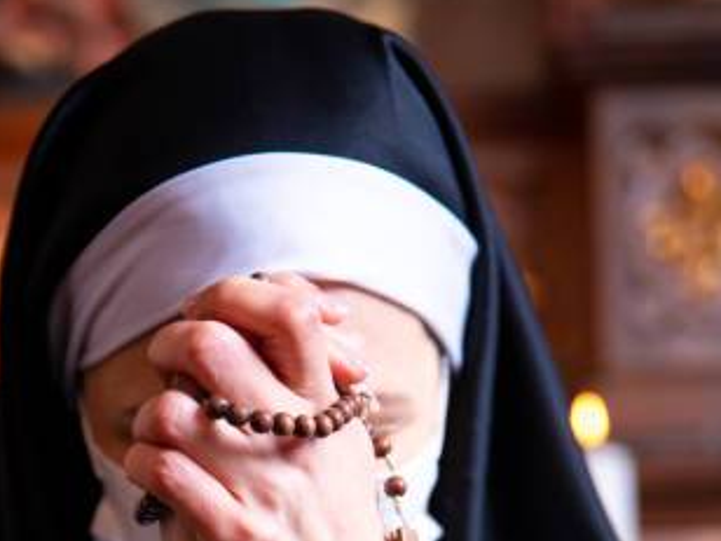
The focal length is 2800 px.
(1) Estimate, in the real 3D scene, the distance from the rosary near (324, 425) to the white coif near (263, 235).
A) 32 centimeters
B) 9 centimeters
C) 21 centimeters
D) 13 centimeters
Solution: D)
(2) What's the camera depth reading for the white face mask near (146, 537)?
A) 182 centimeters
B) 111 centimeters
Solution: B)
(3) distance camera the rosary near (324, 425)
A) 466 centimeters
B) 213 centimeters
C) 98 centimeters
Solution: C)
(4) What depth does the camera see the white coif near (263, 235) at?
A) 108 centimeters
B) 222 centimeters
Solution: A)
